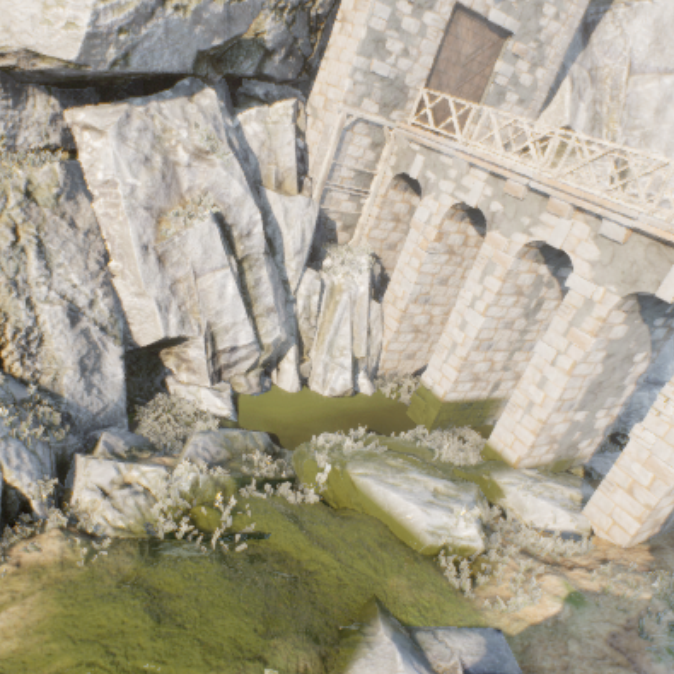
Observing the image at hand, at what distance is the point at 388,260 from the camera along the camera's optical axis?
2102 cm

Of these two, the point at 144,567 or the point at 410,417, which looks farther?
the point at 410,417

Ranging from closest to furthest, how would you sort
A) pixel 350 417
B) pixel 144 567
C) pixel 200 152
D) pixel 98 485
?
pixel 144 567
pixel 98 485
pixel 200 152
pixel 350 417

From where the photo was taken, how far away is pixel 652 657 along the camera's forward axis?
9.54m

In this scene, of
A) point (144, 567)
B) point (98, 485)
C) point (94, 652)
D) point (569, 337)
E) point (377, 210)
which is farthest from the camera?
point (377, 210)

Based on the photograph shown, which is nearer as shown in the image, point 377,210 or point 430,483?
point 430,483

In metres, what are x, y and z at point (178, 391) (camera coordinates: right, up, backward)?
(-4.44, -1.51, -15.05)

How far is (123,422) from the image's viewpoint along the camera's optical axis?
524 inches

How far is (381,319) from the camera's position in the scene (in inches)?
749

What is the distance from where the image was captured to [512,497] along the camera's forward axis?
1368cm

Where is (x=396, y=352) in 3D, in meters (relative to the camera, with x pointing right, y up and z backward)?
(2.07, -0.53, -19.37)

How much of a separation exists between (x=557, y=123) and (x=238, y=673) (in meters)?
22.6

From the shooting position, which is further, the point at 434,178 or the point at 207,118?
the point at 434,178

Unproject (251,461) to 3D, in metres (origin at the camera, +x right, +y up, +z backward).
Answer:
(-2.08, -2.99, -13.12)

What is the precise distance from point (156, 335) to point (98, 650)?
791 centimetres

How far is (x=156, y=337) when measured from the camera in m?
14.1

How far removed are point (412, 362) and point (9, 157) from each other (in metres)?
13.9

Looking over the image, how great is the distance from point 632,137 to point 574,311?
1466cm

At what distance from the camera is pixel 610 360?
14400 millimetres

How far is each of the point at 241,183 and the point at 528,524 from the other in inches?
454

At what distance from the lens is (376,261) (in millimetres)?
20740

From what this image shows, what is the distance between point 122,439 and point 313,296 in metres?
7.78

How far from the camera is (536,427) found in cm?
1441
